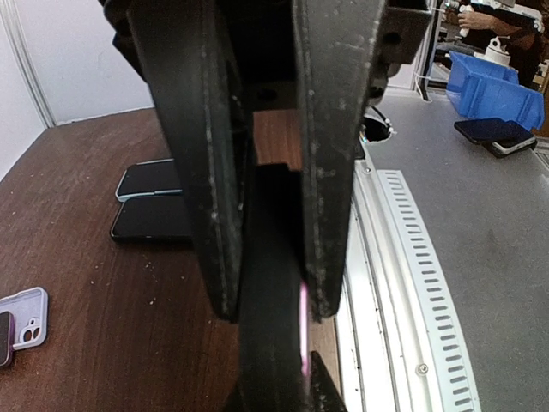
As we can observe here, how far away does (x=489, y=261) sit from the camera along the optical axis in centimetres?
28.8

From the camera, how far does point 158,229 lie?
1.060ft

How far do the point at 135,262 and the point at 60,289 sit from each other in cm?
11.1

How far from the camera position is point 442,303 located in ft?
0.848

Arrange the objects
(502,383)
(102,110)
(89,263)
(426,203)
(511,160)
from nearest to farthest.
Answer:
(502,383)
(89,263)
(426,203)
(511,160)
(102,110)

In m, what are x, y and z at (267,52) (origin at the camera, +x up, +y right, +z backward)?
(0.049, -0.004, -0.079)

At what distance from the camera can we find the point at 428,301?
262 millimetres

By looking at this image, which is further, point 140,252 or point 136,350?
point 140,252

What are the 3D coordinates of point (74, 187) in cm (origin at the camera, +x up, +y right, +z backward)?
(4.7, -35.8, -40.8)

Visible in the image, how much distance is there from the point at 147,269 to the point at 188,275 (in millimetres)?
52

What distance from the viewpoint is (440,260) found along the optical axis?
0.968 ft

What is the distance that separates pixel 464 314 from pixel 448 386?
8.0 centimetres

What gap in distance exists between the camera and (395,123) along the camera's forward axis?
502 millimetres

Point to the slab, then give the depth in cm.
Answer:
(273, 283), 6.0 cm

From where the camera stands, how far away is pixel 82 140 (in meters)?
0.520

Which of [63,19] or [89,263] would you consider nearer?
[89,263]

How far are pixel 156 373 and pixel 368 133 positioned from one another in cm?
46.6

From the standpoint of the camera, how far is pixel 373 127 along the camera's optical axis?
48.5 cm
